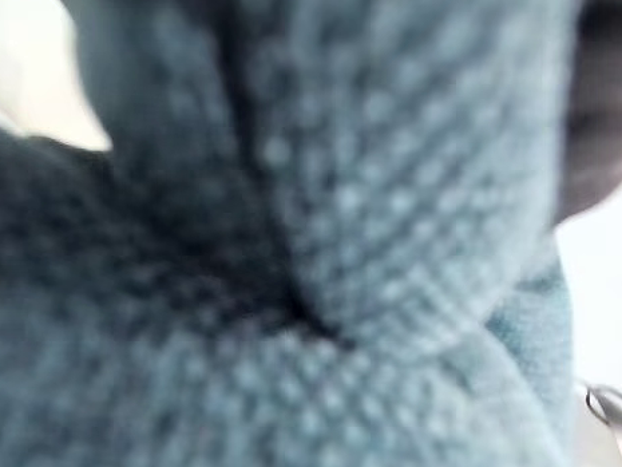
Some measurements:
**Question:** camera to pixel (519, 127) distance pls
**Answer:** Maybe 4.7 cm.

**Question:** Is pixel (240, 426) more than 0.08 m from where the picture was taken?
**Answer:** No

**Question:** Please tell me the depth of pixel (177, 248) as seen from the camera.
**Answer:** I'd estimate 5.3 cm.

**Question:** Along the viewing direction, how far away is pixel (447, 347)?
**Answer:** About 6.2 cm.

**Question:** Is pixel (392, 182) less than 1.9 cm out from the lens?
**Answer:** No

